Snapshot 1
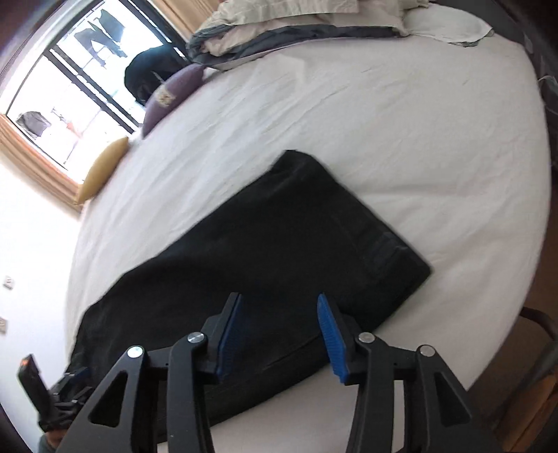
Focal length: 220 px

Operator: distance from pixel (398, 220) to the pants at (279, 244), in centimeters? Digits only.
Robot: 10.0
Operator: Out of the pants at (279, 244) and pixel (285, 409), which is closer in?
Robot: pixel (285, 409)
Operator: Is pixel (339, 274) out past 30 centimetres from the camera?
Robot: no
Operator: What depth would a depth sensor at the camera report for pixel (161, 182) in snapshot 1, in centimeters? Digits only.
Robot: 37.9
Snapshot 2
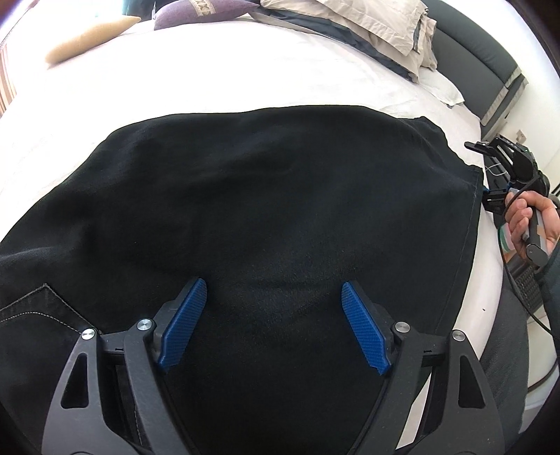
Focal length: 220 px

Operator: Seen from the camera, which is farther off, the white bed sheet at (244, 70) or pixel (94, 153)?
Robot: white bed sheet at (244, 70)
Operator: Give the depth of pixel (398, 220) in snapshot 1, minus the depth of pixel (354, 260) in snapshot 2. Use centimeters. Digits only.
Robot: 2.1
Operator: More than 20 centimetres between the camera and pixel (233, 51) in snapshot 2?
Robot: yes
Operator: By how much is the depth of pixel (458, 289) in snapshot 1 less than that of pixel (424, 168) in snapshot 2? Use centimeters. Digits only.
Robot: 8.1
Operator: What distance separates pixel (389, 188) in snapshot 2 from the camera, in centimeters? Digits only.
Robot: 16.4
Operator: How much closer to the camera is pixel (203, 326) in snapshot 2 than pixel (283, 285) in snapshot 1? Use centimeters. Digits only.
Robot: 5.1
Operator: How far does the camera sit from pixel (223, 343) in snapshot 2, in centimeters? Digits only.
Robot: 10.4
